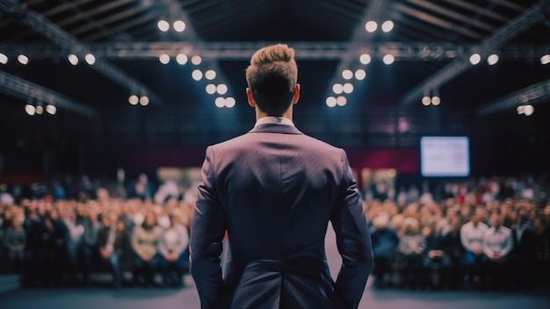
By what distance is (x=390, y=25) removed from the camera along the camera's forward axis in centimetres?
937

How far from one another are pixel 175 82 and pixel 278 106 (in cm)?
1738

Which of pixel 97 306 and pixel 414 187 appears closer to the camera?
pixel 97 306

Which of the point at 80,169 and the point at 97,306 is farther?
the point at 80,169

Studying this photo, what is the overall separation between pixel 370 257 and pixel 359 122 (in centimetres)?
1721

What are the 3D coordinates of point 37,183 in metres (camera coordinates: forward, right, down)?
(16.25, -8.07, 0.98)

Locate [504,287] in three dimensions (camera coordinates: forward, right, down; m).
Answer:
(7.32, 3.51, 2.03)

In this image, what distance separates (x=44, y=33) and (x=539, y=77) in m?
13.2

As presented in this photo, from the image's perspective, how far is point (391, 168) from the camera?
17.2 metres

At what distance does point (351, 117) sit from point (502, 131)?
18.2ft

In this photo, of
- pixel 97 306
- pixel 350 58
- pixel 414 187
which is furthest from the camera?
pixel 414 187

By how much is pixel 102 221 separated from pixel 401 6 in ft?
27.1

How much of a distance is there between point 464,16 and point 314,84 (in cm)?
764

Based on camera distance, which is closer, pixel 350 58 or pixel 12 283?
pixel 12 283

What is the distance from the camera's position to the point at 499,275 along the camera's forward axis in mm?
7375

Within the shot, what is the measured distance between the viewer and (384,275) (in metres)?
8.12

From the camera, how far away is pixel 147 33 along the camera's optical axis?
13500 mm

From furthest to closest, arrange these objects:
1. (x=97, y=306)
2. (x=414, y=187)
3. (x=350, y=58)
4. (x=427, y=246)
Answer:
(x=414, y=187)
(x=350, y=58)
(x=427, y=246)
(x=97, y=306)

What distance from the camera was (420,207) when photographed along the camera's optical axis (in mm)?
9977

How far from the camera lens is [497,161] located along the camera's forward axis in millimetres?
17453

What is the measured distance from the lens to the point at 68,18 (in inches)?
431

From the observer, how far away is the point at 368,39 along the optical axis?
13.6 m

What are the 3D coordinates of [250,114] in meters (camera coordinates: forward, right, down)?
(17.62, -0.89, -1.46)
